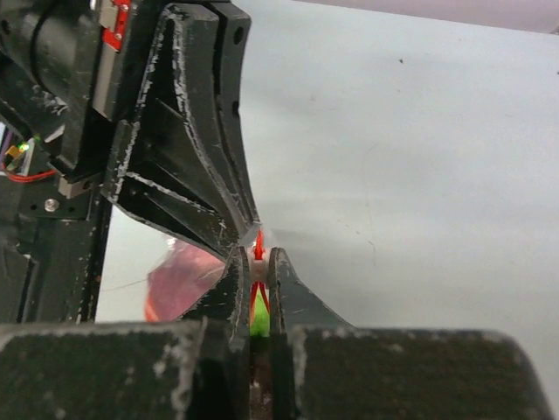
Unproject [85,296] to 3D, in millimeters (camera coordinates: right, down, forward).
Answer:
(-206, 91, 387)

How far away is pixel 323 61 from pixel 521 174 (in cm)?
31.6

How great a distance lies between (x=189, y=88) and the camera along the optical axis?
0.474 feet

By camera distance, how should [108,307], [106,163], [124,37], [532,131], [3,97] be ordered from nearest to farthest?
[124,37]
[106,163]
[3,97]
[108,307]
[532,131]

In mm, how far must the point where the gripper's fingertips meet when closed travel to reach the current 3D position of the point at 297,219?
306

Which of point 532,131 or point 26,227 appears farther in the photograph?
point 532,131

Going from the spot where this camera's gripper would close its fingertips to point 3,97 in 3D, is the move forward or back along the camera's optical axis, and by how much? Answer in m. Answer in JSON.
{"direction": "forward", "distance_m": 0.148}

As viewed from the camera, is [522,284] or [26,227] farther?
[522,284]

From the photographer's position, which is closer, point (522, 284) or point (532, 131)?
point (522, 284)

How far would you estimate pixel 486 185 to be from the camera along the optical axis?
51.4cm

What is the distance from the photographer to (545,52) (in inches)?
24.16

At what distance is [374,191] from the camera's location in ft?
1.585

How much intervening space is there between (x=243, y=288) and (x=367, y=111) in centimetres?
46.7

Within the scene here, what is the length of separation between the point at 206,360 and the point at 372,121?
519 millimetres

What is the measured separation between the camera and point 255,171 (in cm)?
46.5

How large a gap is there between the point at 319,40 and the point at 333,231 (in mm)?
285

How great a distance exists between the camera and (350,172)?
19.12 inches

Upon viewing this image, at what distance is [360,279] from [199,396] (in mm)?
429

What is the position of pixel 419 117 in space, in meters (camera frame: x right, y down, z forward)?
(0.195, -0.128, 0.532)

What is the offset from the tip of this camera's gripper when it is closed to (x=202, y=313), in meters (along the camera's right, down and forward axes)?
(-0.010, 0.005, -0.067)

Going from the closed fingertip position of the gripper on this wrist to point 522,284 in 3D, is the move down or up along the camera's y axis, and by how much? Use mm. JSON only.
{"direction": "down", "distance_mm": 75}

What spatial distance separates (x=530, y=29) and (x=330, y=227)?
544 mm

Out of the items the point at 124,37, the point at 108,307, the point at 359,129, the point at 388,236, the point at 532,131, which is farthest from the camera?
the point at 532,131

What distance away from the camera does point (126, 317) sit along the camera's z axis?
0.390m

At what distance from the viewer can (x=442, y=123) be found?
535mm

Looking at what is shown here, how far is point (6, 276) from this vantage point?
0.377 m

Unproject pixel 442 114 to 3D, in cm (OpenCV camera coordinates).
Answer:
(23.0, -13.5, 54.0)
